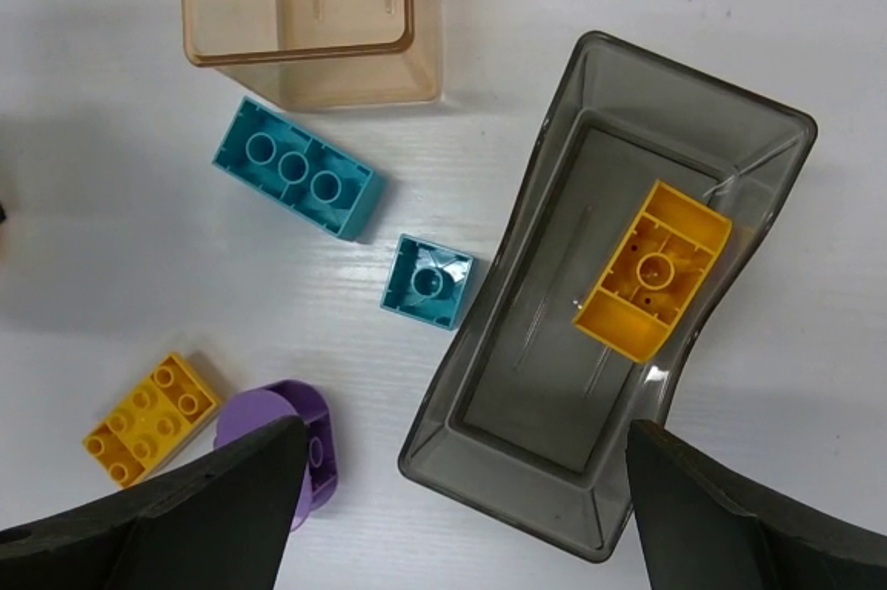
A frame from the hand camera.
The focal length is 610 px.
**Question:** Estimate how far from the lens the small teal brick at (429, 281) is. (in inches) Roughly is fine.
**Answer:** 10 inches

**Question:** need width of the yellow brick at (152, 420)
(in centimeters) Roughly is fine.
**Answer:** 3 centimeters

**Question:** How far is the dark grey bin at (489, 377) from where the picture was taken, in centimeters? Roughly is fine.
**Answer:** 27 centimeters

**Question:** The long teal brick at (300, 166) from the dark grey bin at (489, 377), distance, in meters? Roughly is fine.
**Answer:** 0.12 meters

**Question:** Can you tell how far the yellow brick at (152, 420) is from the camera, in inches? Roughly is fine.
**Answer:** 11 inches

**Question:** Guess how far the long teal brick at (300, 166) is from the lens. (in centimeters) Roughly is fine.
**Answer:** 26 centimeters

